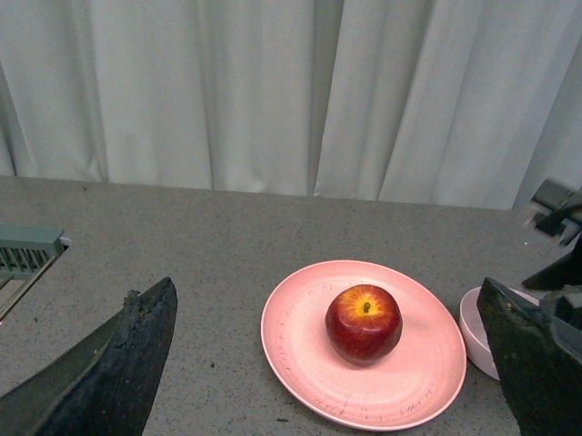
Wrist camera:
1. Tell me whether the jaws would still fall short of the plate located at x=395, y=394 once pushed 40 cm along their axis. Answer yes or no.
No
2. left/right + up/down from the gripper's centerline to the apple
Measure in centimetres.
6.3 cm right, then 19.8 cm down
3. how far away is the apple from the camera in this shot
Measure in centimetres.
36.6 cm
4. Compute the lateral displacement of the plate located at x=395, y=394 from the center of the fingertips. Measure in centimetres.
9.8 cm right
